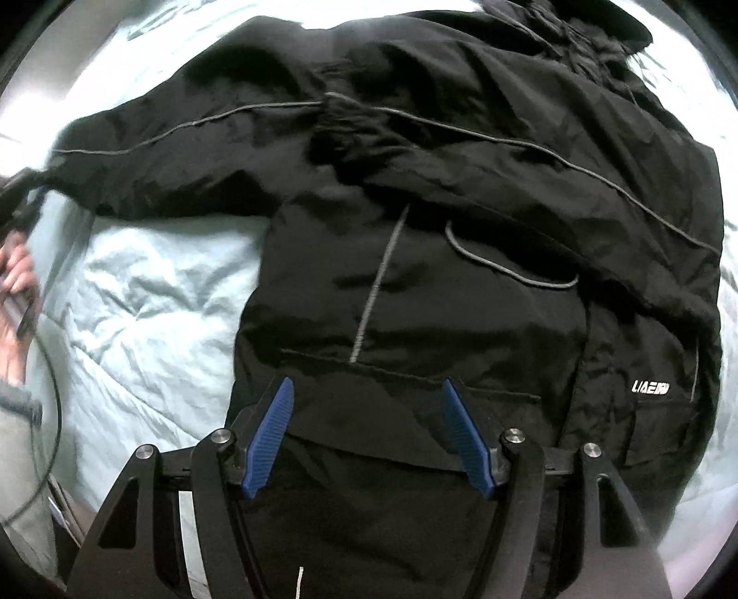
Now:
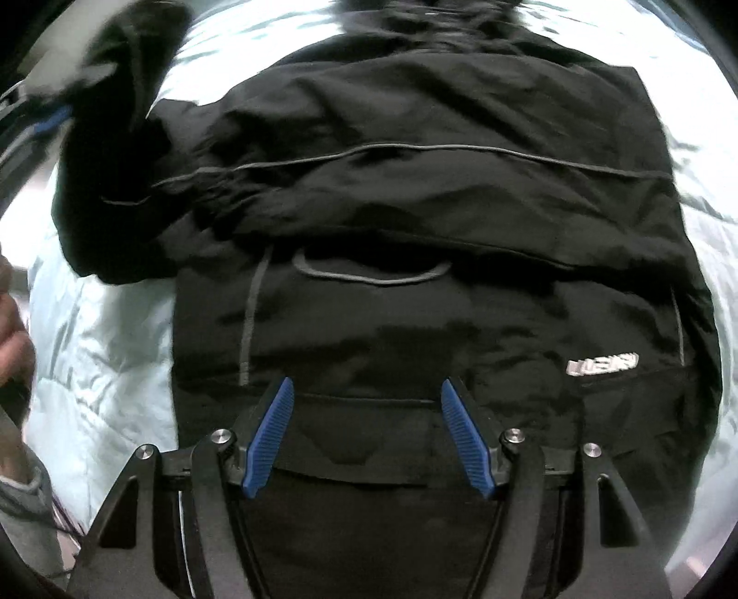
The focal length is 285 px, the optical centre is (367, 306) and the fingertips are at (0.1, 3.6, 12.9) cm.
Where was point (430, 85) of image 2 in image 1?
[580, 108]
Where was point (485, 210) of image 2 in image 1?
[612, 242]
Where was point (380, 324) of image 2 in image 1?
[528, 321]
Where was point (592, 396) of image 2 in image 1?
[641, 410]
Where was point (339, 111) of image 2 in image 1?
[507, 96]
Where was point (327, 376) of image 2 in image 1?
[462, 364]
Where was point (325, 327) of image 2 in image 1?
[471, 313]
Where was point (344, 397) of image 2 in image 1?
[474, 387]
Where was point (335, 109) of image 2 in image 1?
[502, 92]
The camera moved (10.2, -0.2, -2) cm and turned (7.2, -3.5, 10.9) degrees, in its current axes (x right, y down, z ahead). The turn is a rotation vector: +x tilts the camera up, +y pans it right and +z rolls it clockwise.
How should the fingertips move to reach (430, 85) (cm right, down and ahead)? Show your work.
Match in image 1: (580, 108)
Lens distortion: too large to triangulate
Depth by eye ≈ 17.3 cm
Right of the camera ≈ 5.1 cm
Down from the camera ≈ -17.7 cm
Offset = (right, down, depth) − fingertips = (5.1, -17.7, 17.3) − (0.1, 3.6, 12.9) = (5.0, -21.3, 4.4) cm
Between the fingers? no
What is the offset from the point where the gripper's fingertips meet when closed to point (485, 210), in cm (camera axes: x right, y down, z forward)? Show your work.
Match in image 1: (612, 242)
Lens distortion: too large to triangulate
Depth by eye ≈ 16.2 cm
Right of the camera ≈ 7.5 cm
Down from the camera ≈ -6.1 cm
Offset = (right, down, depth) − fingertips = (7.5, -6.1, 16.2) − (0.1, 3.6, 12.9) = (7.4, -9.7, 3.3) cm
Between the fingers? no
